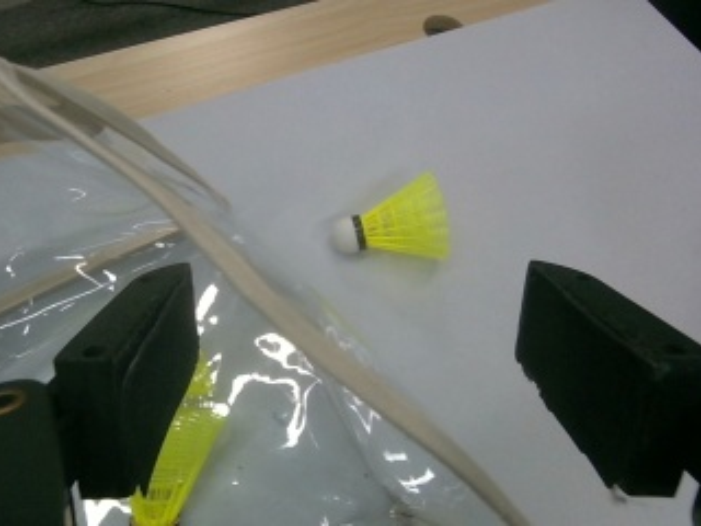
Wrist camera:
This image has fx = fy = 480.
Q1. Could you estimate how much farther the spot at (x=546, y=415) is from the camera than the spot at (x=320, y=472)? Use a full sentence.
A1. Behind the spot at (x=320, y=472), at a greater camera distance, sits the spot at (x=546, y=415), by 0.053 metres.

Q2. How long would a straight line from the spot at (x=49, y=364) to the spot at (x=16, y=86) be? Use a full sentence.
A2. The straight-line distance between the spot at (x=49, y=364) and the spot at (x=16, y=86) is 0.197 metres.

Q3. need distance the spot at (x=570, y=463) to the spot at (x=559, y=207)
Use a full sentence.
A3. As the crow flies, the spot at (x=570, y=463) to the spot at (x=559, y=207) is 0.207 metres.

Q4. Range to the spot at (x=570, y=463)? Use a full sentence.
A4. The spot at (x=570, y=463) is at a depth of 0.332 metres.

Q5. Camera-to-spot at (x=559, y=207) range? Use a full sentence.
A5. Measured from the camera, the spot at (x=559, y=207) is 0.423 metres away.

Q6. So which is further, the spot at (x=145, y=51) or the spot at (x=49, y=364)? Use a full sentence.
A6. Of the spot at (x=145, y=51) and the spot at (x=49, y=364), the more distant from the viewpoint is the spot at (x=145, y=51).

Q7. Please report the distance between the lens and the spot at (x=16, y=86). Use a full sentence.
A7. The z-distance from the camera to the spot at (x=16, y=86) is 0.144 metres.

